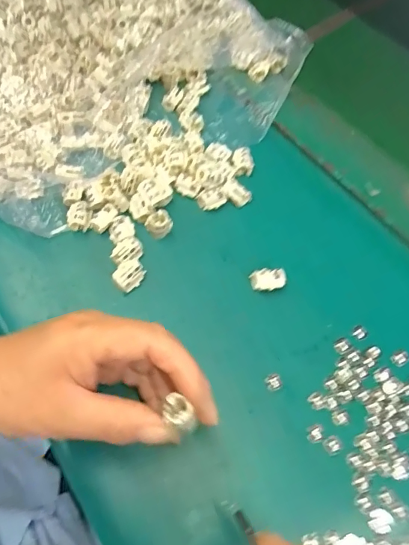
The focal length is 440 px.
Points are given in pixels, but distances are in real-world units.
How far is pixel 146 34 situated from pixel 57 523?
18.49 inches

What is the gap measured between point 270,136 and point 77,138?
17.9 cm

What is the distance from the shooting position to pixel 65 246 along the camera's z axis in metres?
0.348

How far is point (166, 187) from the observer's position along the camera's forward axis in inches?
14.39

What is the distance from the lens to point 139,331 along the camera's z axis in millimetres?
223

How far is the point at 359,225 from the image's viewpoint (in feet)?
1.226

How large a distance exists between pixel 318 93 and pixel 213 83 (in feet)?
0.364

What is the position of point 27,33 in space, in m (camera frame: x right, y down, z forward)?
(-0.174, -0.236, 0.399)

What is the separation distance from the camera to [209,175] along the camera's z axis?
0.362 meters

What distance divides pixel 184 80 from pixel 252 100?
74 millimetres

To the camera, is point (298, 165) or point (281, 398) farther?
point (298, 165)

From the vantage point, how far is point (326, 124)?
1.415 feet

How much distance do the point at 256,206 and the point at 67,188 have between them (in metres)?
0.162

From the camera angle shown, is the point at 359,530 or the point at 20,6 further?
the point at 20,6

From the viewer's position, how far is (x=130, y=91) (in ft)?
1.319

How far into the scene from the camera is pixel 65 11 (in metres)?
0.414

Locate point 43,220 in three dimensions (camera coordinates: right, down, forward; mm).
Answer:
(-134, -44, 352)

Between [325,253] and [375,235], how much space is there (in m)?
0.047

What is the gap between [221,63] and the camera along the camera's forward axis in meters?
0.423

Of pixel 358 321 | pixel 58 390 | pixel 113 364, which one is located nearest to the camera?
pixel 58 390

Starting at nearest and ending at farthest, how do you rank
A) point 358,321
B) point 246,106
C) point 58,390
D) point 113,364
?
point 58,390, point 113,364, point 358,321, point 246,106

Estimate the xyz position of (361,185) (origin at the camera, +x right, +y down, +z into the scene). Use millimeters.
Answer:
(134, -76, 386)

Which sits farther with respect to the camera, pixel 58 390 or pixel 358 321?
pixel 358 321
